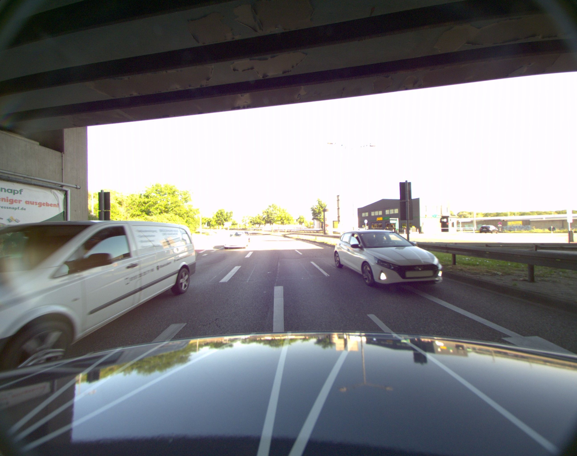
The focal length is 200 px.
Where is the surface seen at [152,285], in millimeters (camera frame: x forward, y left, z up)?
(4097, 2773, -1110)

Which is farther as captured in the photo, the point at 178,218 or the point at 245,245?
the point at 178,218

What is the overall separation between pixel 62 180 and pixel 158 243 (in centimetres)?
665

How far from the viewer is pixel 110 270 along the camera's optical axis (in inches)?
119

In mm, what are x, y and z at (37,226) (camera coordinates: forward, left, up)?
(6709, 8348, 133)

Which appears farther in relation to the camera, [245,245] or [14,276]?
[245,245]

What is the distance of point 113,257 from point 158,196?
6439 centimetres

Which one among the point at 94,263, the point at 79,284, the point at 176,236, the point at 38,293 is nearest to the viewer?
the point at 38,293

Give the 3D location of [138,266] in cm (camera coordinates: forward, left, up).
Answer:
(376, 281, -66)

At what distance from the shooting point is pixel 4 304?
2023 mm

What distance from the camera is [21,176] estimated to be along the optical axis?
6.42m

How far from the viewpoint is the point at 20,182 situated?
5.89 meters

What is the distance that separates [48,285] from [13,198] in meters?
6.93

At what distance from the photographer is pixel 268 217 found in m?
61.2

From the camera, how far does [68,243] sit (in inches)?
117

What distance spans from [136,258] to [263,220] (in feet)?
226

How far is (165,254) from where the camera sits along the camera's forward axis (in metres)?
4.68

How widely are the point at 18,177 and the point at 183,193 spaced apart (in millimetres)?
54921

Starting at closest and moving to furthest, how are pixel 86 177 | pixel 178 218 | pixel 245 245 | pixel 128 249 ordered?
pixel 128 249
pixel 86 177
pixel 245 245
pixel 178 218

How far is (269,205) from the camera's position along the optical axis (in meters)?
62.1

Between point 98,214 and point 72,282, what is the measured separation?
9667mm

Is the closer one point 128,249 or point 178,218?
point 128,249

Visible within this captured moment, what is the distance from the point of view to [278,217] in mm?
50748
